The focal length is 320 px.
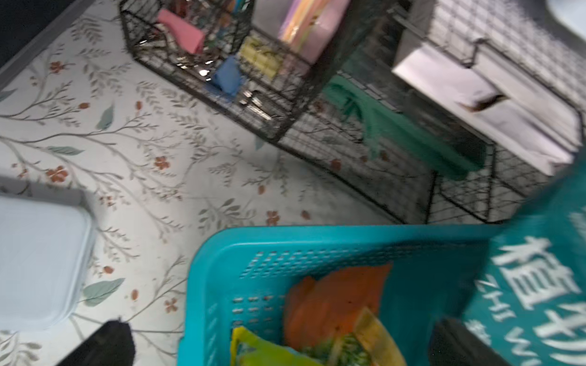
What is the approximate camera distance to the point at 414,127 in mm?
291

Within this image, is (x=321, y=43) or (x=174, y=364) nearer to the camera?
(x=174, y=364)

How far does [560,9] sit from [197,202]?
342 mm

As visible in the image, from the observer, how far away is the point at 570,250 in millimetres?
167

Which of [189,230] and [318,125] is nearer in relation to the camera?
[189,230]

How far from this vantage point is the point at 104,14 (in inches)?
13.01

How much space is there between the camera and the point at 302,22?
267 mm

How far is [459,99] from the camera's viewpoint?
26.8cm

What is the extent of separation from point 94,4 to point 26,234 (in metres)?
0.24

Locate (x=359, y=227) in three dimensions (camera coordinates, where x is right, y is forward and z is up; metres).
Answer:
(0.052, 0.262, -0.033)

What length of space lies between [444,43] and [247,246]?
0.638ft

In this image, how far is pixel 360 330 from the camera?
224mm

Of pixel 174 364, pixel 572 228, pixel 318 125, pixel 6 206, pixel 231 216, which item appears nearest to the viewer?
pixel 572 228

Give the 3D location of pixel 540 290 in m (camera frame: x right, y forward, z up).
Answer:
(0.127, 0.175, -0.051)

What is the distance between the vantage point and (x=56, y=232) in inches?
9.64

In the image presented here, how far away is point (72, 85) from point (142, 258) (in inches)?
7.04

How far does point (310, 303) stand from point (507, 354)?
138mm

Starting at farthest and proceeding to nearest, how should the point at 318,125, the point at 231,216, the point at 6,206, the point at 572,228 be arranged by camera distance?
1. the point at 318,125
2. the point at 231,216
3. the point at 6,206
4. the point at 572,228

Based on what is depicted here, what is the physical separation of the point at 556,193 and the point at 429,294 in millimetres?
86

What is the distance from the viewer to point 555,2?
0.24m

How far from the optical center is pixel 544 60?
0.27 metres

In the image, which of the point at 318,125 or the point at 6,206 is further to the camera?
the point at 318,125

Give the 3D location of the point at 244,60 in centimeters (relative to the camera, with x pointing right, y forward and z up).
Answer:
(-5.9, 36.9, 13.9)
